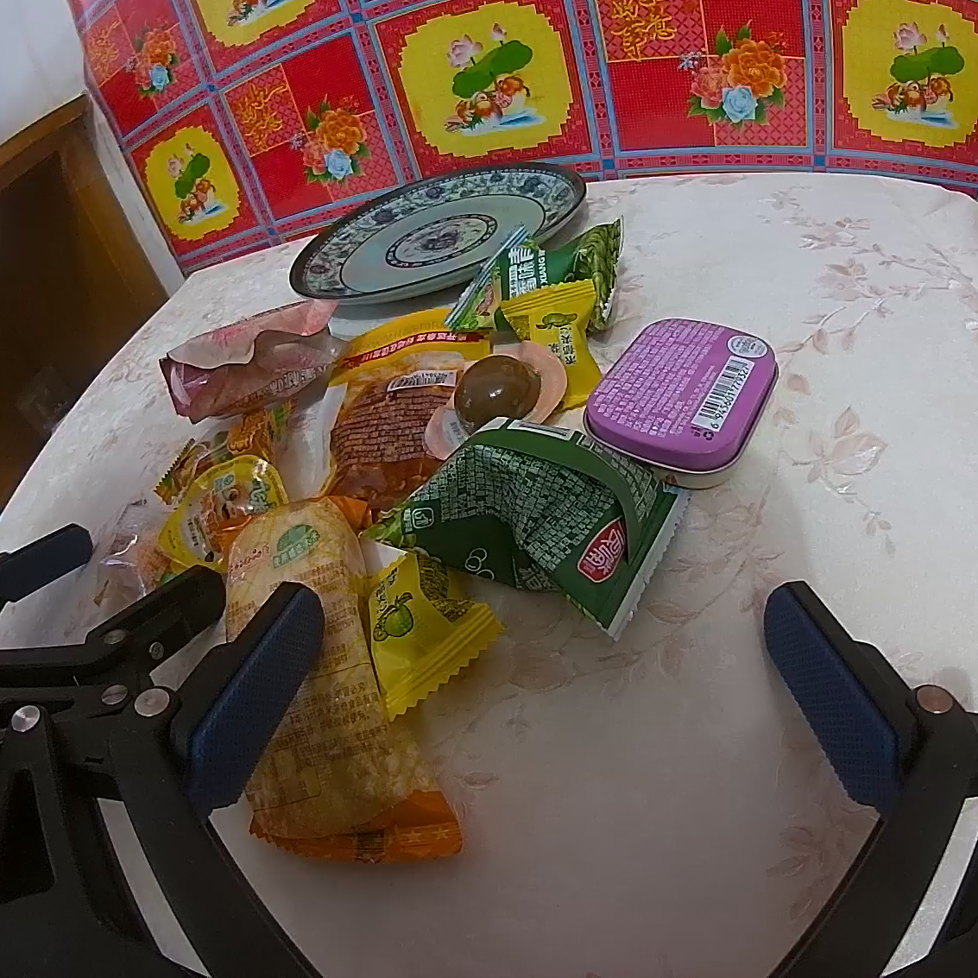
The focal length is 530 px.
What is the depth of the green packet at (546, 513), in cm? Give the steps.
True span ≈ 5.3 cm
Edge pixels: (439, 469), (658, 560)
Apparent span = √((658 − 439)² + (560 − 469)²) = 237 px
Distance from the camera = focal length × true span ÷ apparent span = 530 × 5.3 ÷ 237 = 11.9 cm
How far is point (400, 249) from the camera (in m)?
0.291
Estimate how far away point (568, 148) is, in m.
0.324
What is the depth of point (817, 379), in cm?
16.0
